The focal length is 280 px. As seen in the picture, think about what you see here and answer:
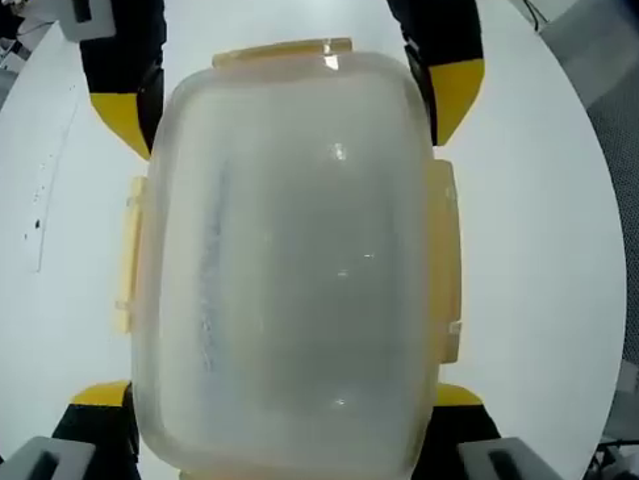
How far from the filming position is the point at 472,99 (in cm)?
8.8

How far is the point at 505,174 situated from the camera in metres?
0.152

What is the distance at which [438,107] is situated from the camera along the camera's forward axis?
0.091m

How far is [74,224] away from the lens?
18.0 centimetres

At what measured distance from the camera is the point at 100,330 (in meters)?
0.158

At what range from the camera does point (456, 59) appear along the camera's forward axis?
0.236 feet

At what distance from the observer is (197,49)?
20.1 cm

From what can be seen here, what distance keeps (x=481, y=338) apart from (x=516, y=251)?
0.057 m

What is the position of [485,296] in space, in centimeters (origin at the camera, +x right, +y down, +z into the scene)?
(9.8, 3.1, 13.9)

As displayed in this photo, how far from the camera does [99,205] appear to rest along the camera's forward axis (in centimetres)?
17.8

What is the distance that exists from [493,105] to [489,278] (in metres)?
0.128

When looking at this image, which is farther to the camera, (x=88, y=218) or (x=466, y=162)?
(x=88, y=218)

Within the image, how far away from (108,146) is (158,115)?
0.148m

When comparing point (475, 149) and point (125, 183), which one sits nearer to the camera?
point (475, 149)

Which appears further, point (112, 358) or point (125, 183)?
point (125, 183)

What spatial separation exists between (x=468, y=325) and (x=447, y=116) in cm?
11.0

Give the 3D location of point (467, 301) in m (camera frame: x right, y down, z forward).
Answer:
(0.085, 0.033, 0.139)

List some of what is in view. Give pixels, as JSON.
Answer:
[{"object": "container", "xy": [285, 275]}, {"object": "white worktop", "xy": [20, 307]}]
